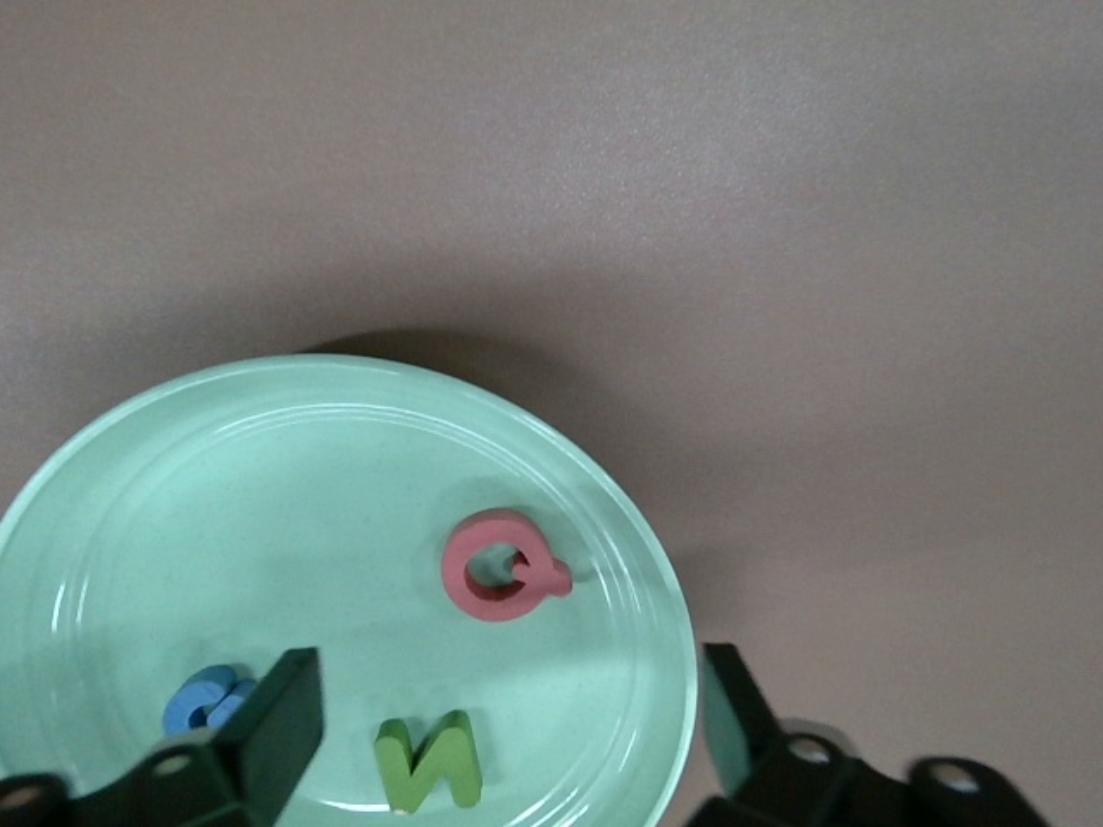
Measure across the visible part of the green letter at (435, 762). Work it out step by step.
Physical span ≈ 3.1 cm
Edge pixels: (379, 770), (476, 757)
Span in pixels = sqrt((476 - 379)^2 + (770 - 757)^2) = 98 px
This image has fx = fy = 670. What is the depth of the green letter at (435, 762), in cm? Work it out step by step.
Depth = focal length * physical span / span in pixels = 670 * 3.1 / 98 = 21.2 cm
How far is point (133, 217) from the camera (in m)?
0.18
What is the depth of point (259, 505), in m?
0.19
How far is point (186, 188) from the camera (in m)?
0.17
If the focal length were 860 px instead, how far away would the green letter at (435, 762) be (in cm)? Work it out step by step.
Depth = focal length * physical span / span in pixels = 860 * 3.1 / 98 = 27.2 cm
